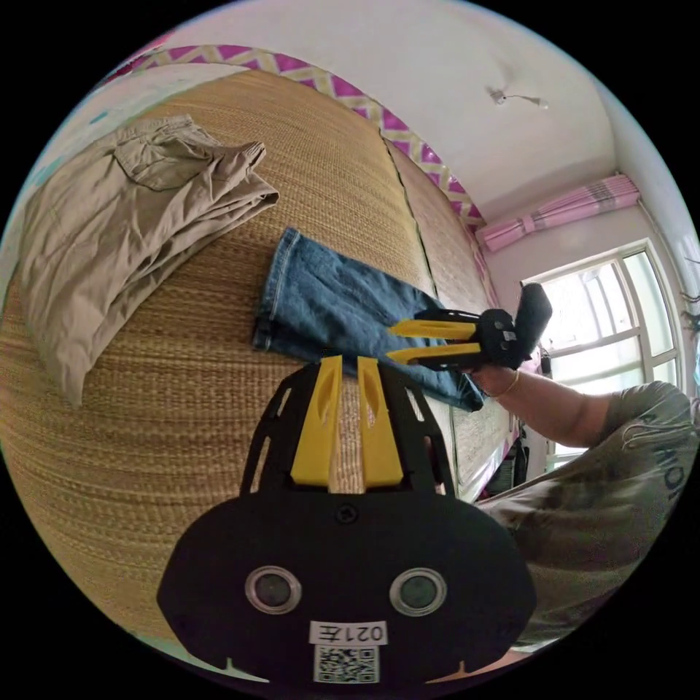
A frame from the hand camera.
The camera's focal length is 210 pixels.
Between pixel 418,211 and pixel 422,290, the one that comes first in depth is pixel 422,290.
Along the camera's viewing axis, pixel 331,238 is 0.363 meters out.
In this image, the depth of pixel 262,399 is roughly 0.233 meters.
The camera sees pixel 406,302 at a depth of 0.461 meters.
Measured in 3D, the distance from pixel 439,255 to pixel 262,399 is 0.884 meters.
